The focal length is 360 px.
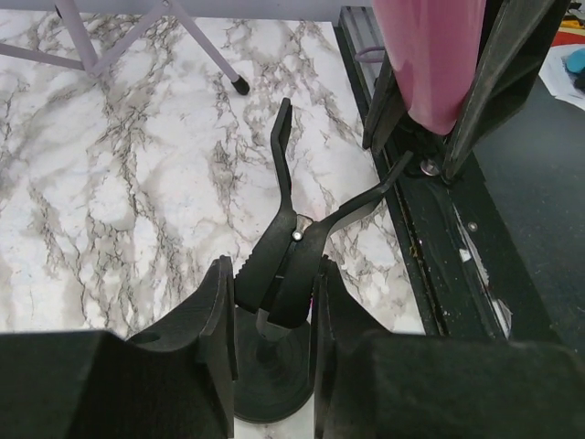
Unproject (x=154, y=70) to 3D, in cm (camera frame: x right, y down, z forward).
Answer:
(-21.4, -23.1, 53.7)

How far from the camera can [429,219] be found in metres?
0.451

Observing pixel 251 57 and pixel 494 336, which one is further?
pixel 251 57

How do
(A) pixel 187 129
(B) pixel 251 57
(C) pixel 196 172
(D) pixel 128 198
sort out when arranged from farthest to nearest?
(B) pixel 251 57 > (A) pixel 187 129 > (C) pixel 196 172 > (D) pixel 128 198

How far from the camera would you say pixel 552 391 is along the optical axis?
0.030m

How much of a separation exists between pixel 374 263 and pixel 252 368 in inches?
6.99

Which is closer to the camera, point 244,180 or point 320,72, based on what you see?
point 244,180

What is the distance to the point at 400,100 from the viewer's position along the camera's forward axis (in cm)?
18.3

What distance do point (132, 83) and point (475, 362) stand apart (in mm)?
590

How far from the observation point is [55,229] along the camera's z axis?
0.388 metres

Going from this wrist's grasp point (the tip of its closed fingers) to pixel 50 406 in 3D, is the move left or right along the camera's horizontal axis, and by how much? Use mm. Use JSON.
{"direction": "left", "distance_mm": 19}

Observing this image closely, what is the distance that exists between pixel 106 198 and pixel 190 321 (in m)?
0.387

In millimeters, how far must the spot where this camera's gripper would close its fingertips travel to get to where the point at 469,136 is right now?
101

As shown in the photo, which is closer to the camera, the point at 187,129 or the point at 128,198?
the point at 128,198

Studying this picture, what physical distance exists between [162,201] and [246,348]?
0.200 metres

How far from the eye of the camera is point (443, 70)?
5.50 inches

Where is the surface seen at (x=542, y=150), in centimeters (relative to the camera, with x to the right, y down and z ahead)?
(37.3, -11.1, 53.5)

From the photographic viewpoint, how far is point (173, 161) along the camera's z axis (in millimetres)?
453

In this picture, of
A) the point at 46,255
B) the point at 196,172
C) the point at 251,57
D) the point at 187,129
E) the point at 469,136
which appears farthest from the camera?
the point at 251,57

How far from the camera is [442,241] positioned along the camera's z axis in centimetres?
43.6

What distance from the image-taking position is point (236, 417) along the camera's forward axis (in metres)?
0.310

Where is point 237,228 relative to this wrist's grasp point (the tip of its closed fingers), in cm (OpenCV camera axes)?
(-6.1, -1.4, 26.5)

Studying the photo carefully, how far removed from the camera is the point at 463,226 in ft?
1.472

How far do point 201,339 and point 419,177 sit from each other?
454 millimetres

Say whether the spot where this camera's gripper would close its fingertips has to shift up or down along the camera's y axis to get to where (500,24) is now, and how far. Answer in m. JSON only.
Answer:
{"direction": "up", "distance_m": 0.102}

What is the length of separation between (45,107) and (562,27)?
0.925m

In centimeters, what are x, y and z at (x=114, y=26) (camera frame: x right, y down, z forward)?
(-29.8, -32.6, 58.3)
